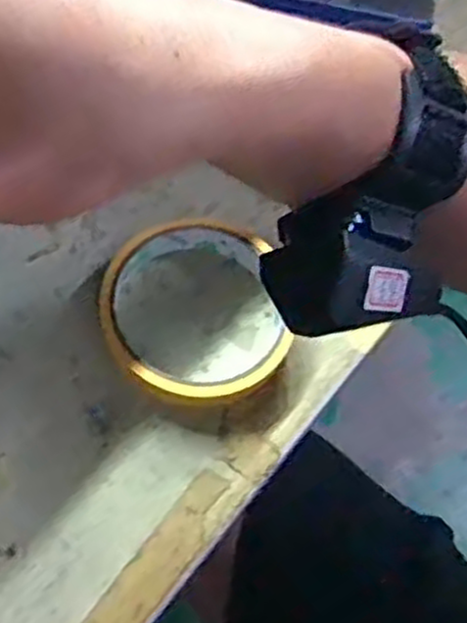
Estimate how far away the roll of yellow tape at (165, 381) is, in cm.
35.6
